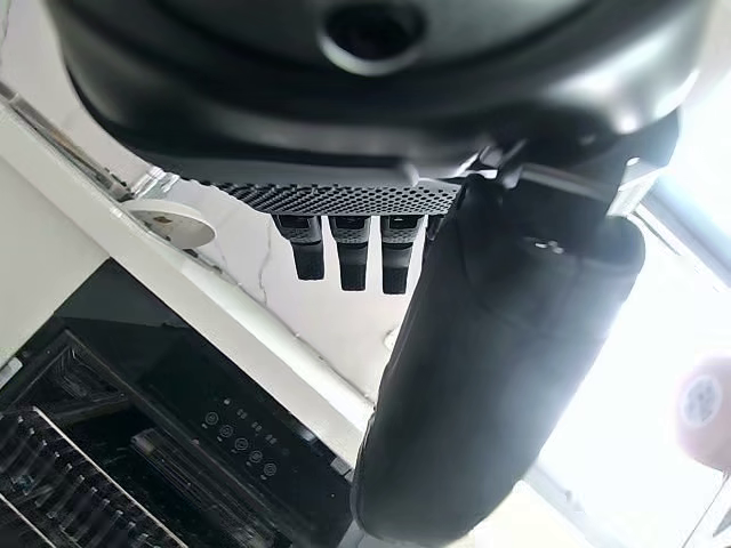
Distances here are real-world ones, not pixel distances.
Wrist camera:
How far would I have to move to get from pixel [227, 176] to pixel [366, 470] in a straight line?
Answer: My estimate is 2.8 in.
From the viewpoint of this shot, is pixel [347, 514] under 10 in away?
Answer: nope
What's the camera depth reading for pixel [241, 352]?
Answer: It's roughly 16.6 in from the lens.
depth of pixel [671, 85]
Answer: 1.8 in from the camera.
What's the range from the camera to pixel [366, 470]?
Answer: The camera is 3.3 in from pixel [366, 470].
